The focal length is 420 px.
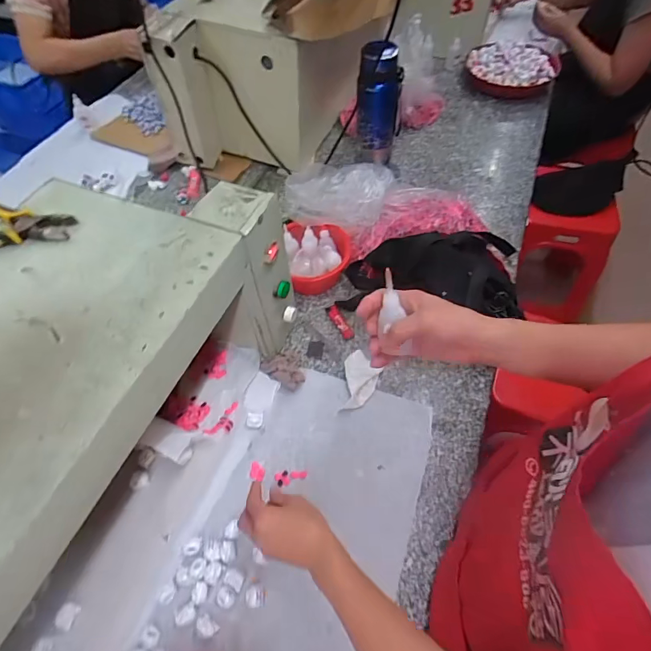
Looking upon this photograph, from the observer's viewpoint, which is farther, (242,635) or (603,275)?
(603,275)

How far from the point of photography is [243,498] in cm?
60.1

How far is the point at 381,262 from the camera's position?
73.2 centimetres

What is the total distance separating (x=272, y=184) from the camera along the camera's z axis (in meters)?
0.988

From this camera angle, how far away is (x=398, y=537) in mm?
573

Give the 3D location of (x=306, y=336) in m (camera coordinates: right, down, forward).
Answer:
(-0.033, 0.019, 0.753)

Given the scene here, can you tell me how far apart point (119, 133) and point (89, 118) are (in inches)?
3.60

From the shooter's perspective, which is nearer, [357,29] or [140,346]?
[140,346]

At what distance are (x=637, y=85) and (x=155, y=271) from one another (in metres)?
1.449

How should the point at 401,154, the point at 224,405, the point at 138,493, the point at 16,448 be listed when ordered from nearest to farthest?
the point at 16,448
the point at 138,493
the point at 224,405
the point at 401,154

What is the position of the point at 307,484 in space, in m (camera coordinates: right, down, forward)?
(-0.026, 0.231, 0.611)

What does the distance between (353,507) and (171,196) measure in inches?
30.49

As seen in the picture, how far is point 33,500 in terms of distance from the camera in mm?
337

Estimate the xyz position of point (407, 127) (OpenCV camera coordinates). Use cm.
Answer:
(21.0, -50.5, 107.7)

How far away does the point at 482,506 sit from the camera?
1.474ft

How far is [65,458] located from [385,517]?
41.1 cm

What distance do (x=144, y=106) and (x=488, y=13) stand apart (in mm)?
1097

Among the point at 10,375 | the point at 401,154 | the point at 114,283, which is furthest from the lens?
the point at 401,154

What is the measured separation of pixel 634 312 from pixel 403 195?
2.840 feet

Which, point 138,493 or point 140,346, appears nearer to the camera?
point 140,346

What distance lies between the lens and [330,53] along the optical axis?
77.6 centimetres

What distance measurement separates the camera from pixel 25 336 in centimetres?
42.2

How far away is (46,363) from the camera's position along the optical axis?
1.320ft
